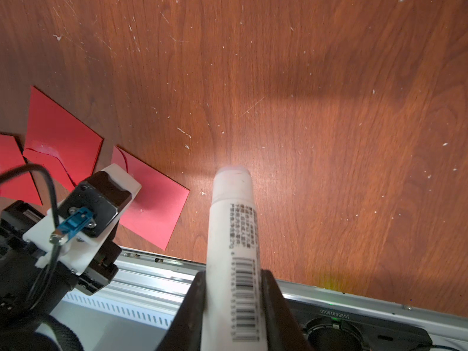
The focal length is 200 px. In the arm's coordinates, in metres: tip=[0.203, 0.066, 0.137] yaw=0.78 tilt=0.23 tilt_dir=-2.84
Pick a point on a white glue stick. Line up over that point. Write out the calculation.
White glue stick: pixel (233, 315)
Where the gripper would land: (262, 177)
Offset right in the image ≈ 0.004 m
Offset up in the image ≈ 0.016 m, after correcting for the viewing angle (in raw pixels, the point is below the landing spot)
Image right, in the arm's axes = (cos(yaw), sin(yaw)) = (cos(0.78), sin(0.78)) = (0.711, 0.703)
Image up, in the arm's axes = (-sin(yaw), cos(yaw)) = (-0.703, 0.711)
Move = offset right * image right + offset up * image up = 0.004 * (0.711, 0.703) + 0.016 * (-0.703, 0.711) = (-0.008, 0.014) m
Target = tip + move = (0.203, 0.066) + (-0.008, 0.014) = (0.195, 0.080) m
Length of the move = sqrt((-0.008)^2 + 0.014^2) = 0.016 m
Lined up already (within 0.02 m)? 0.016 < 0.02, so yes
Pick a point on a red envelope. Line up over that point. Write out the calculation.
Red envelope: pixel (152, 214)
Where the gripper would land: (262, 177)
Offset right in the image ≈ -0.143 m
Offset up in the image ≈ -0.065 m
Image right, in the arm's axes = (cos(yaw), sin(yaw)) = (cos(0.78), sin(0.78)) = (0.711, 0.703)
Image up, in the arm's axes = (-sin(yaw), cos(yaw)) = (-0.703, 0.711)
Move = offset right * image right + offset up * image up = -0.143 * (0.711, 0.703) + (-0.065) * (-0.703, 0.711) = (-0.056, -0.147) m
Target = tip + move = (0.203, 0.066) + (-0.056, -0.147) = (0.147, -0.081) m
Length of the move = sqrt((-0.056)^2 + (-0.147)^2) = 0.157 m
Lined up already (within 0.02 m)? 0.157 >= 0.02, so no
